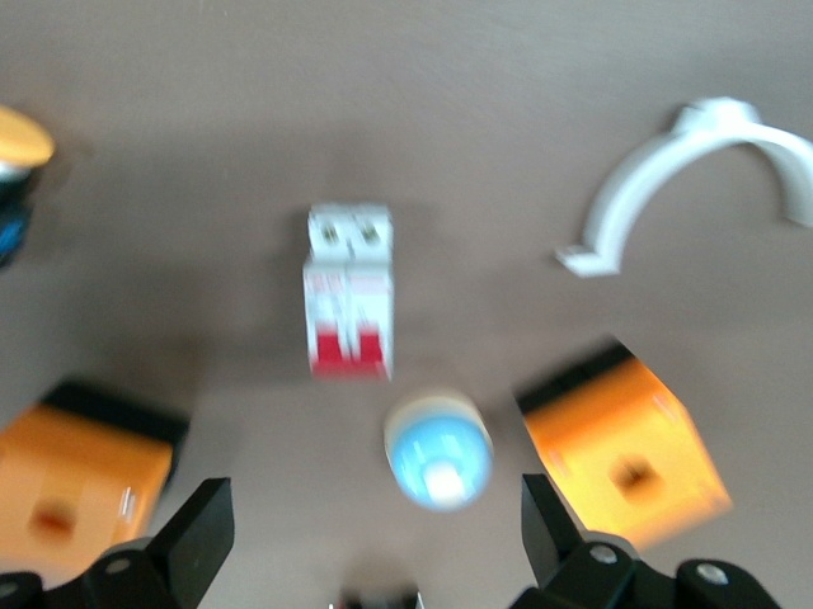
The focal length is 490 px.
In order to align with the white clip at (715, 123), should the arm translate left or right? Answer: The answer is right.
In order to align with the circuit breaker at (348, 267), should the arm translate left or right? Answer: The answer is left.
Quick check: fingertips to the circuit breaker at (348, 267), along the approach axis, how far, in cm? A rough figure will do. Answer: 5 centimeters along the approach axis.
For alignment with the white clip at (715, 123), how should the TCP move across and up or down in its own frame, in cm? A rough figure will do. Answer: Shift 16 centimeters to the right and 14 centimeters up.
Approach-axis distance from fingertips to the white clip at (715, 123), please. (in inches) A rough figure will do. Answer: Approximately 3 inches.
